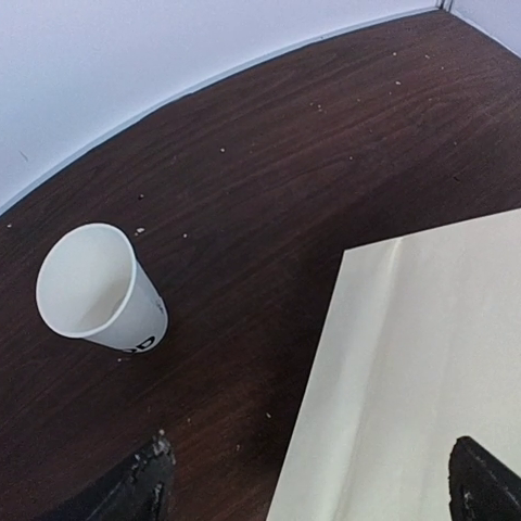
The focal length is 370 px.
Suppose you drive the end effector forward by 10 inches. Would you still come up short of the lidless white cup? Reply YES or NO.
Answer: NO.
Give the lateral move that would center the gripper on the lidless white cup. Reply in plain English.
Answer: It comes to 7.6 inches left.
